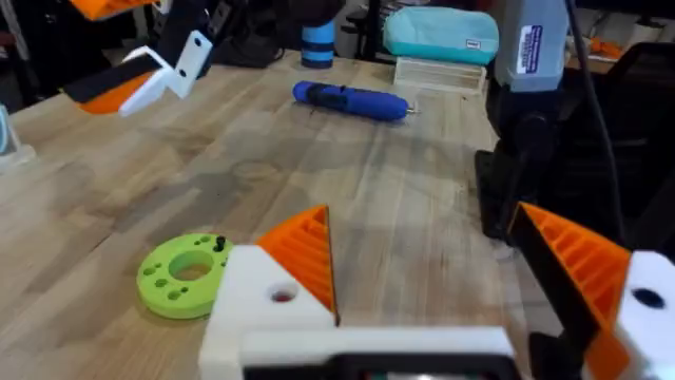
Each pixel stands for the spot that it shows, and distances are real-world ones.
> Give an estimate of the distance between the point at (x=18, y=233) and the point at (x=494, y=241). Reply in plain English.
They're about 49.5 cm apart.
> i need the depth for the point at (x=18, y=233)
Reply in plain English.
It's about 38.1 cm away.
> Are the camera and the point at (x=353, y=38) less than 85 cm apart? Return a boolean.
false
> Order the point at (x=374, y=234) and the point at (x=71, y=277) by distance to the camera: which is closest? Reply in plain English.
The point at (x=71, y=277), by the look of it.
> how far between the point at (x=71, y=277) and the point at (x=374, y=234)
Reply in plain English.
About 29.3 cm apart.
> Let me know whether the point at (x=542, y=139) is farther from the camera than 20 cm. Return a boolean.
true
